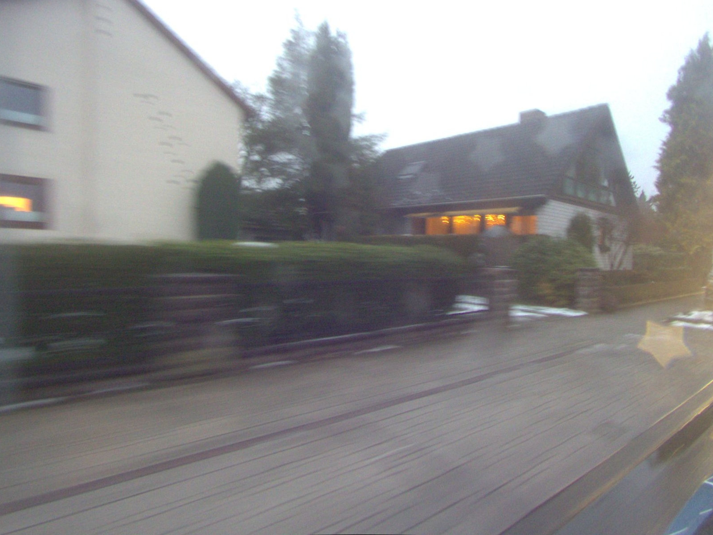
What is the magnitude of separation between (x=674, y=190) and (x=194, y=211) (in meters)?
21.4

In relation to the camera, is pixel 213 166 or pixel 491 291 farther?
pixel 213 166

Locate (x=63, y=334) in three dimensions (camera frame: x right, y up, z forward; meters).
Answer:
(-2.93, -0.65, 4.48)

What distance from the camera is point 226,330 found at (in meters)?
5.54

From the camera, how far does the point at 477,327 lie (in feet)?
27.5

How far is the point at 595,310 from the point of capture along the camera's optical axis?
38.2 ft

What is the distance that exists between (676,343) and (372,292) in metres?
5.63

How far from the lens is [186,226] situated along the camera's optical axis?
16622mm

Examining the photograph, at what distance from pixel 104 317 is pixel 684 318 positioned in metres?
11.9

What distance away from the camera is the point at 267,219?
91.5 ft

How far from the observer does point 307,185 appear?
22.3 metres

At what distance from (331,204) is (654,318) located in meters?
15.0

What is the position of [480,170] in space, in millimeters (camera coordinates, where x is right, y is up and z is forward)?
(5565, 4176, 19683)

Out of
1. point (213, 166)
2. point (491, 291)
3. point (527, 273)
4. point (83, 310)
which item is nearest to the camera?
point (83, 310)

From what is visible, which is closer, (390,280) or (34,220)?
(390,280)

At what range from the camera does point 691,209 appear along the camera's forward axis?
20105mm

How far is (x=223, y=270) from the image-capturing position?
552cm

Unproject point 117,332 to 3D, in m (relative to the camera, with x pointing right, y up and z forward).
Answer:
(-2.58, -0.68, 4.82)

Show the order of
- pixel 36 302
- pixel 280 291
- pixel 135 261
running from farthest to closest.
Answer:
pixel 280 291 → pixel 135 261 → pixel 36 302

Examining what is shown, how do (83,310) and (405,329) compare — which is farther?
(405,329)

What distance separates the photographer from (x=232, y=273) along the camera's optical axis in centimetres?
521

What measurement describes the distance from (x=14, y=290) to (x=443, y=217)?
1873 centimetres

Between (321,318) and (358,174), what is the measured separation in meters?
13.4
